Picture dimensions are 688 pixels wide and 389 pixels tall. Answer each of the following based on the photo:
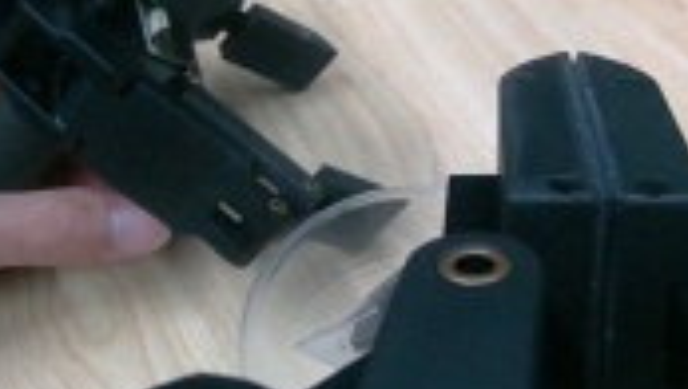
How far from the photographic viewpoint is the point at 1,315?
0.951 feet

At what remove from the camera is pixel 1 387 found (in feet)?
0.902

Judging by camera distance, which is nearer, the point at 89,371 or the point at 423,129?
the point at 89,371

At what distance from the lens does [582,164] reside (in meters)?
0.083

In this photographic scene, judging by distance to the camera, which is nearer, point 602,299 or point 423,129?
point 602,299

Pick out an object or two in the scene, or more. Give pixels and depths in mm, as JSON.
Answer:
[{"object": "cup", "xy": [328, 279], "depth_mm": 290}]

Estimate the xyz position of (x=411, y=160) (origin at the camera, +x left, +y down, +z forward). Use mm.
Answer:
(-26, -13, 324)

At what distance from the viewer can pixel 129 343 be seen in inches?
11.07

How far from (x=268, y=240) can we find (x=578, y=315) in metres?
0.168

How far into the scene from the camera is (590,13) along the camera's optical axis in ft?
1.245

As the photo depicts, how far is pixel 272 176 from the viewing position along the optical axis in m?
0.249

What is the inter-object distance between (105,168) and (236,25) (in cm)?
10.1

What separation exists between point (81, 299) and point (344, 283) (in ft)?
0.267

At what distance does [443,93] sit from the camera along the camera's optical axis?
34.8cm

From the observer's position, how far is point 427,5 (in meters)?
0.385

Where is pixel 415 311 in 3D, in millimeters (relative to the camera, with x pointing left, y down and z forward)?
(-6, 9, 68)

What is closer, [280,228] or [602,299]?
[602,299]

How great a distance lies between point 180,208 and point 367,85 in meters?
0.128
